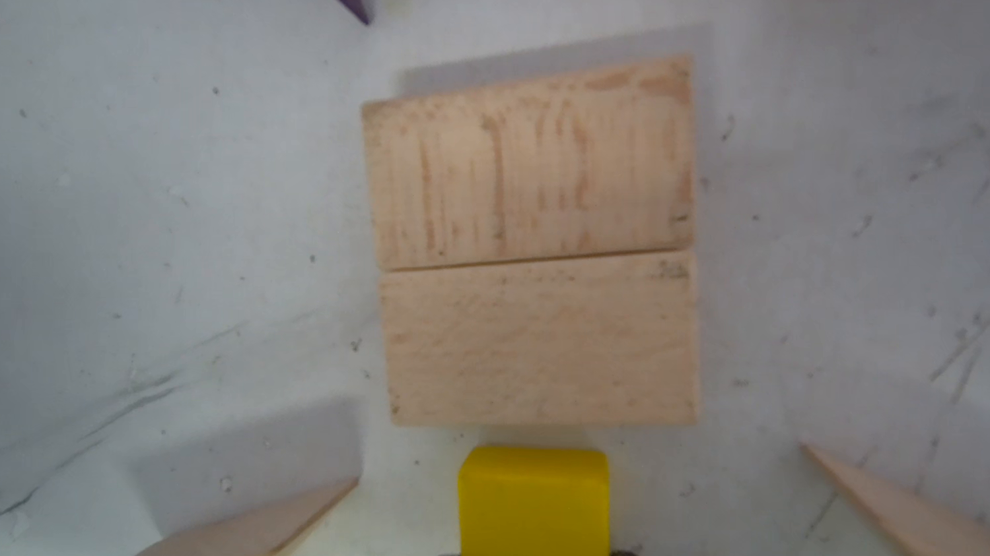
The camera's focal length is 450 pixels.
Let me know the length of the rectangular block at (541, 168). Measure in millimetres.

60

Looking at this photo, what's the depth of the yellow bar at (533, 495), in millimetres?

86

